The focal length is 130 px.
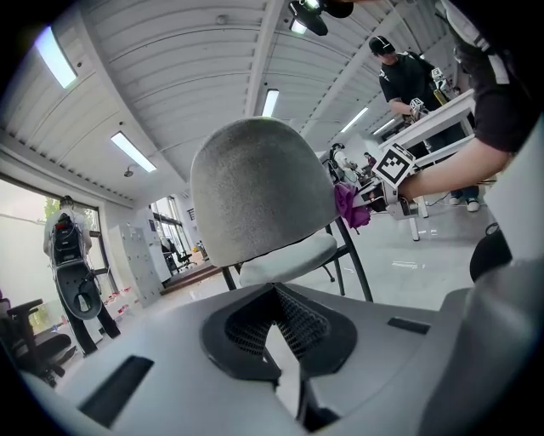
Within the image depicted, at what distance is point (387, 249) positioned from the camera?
1011mm

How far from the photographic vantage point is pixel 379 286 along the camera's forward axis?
2.220ft

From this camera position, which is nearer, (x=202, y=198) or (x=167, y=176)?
(x=202, y=198)

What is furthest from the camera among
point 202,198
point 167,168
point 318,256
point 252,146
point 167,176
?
point 167,176

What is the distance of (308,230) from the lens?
272 millimetres

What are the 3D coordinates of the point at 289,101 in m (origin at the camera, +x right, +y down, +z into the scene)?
(0.394, -2.689, 2.341)

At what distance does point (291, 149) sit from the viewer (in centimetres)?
24.8

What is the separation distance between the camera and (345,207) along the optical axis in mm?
313

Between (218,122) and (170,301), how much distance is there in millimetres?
3723

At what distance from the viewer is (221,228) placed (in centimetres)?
26.9

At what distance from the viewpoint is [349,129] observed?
425.0 centimetres

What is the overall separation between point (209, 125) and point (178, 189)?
225.6cm

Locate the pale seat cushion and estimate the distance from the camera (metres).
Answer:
(285, 260), 0.435 metres

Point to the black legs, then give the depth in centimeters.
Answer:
(353, 255), 41.8 centimeters

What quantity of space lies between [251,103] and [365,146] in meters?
5.30

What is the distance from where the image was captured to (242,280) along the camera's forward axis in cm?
46.0

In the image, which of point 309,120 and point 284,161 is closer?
point 284,161

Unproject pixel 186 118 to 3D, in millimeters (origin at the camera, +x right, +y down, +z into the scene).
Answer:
(-1578, -1839, 1747)

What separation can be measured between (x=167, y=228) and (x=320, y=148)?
7.71 metres
